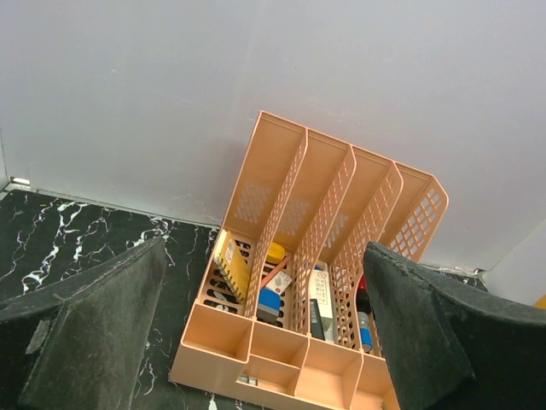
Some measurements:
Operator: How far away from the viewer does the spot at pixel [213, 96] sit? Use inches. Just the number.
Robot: 22.9
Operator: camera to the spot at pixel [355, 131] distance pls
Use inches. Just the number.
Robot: 25.5
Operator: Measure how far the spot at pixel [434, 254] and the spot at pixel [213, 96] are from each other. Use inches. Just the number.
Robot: 27.2
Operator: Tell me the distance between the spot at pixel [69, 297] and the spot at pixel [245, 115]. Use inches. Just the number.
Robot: 22.0
